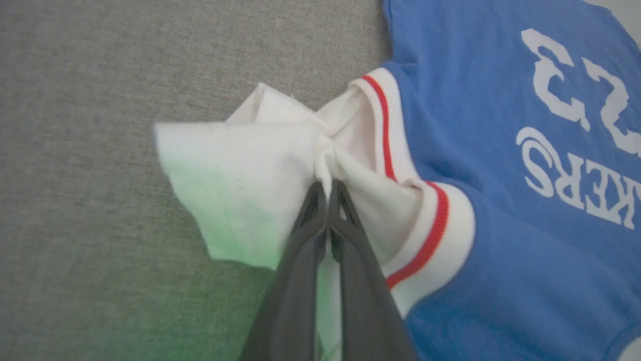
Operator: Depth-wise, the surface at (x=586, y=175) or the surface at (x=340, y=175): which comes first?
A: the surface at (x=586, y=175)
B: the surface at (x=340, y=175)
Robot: B
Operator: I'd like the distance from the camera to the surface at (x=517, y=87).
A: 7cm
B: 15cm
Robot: B
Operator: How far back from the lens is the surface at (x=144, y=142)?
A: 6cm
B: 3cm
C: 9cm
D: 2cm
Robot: C
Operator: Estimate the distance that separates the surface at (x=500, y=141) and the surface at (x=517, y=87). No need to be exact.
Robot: 5cm
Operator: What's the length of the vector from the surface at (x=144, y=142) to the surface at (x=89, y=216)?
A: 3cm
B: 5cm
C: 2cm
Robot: A
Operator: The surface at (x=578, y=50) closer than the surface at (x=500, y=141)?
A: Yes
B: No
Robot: B
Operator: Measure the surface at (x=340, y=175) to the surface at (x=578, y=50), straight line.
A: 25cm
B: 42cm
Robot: A
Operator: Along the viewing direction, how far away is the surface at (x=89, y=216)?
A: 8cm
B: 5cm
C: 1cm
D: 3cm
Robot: A
